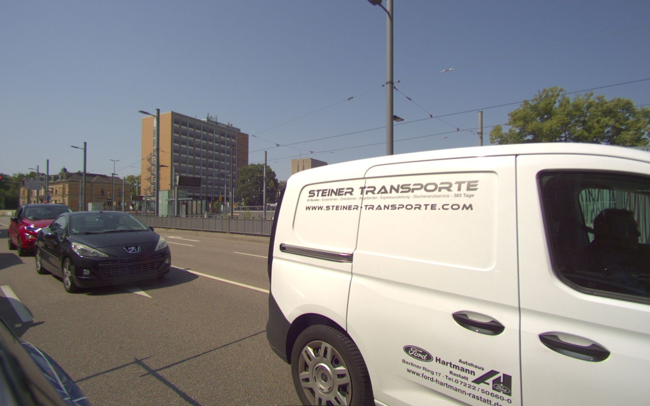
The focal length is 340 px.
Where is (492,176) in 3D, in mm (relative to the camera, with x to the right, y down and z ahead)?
(866, -123, 1698)

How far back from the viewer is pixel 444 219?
71.6 inches

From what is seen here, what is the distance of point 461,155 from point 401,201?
1.35 ft

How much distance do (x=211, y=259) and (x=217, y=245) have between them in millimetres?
4998

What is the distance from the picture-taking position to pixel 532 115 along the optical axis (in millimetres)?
1603

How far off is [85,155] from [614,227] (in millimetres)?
47474

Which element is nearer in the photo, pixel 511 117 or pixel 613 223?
pixel 613 223

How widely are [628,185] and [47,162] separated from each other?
67.0 metres

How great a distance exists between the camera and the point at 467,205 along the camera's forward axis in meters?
1.66

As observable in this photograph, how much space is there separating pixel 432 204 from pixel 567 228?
58 cm

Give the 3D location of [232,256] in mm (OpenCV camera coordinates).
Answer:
(-2810, 1711, 10851)

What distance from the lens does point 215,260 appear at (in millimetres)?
9842

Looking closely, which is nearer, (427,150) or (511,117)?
(511,117)

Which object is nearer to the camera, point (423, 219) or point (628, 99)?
point (628, 99)

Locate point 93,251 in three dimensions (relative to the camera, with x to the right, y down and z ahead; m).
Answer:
(-3.92, 0.83, 5.84)

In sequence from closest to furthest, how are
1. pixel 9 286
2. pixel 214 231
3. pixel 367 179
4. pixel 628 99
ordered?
pixel 628 99 → pixel 367 179 → pixel 9 286 → pixel 214 231

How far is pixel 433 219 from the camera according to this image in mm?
1735

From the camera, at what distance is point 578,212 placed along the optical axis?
4.84 feet

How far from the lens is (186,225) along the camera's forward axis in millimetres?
21606

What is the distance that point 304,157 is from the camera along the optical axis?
2630 mm

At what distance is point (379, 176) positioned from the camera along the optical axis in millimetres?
2140

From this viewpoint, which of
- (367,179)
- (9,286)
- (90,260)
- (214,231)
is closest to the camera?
(367,179)

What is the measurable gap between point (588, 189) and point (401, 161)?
0.94m
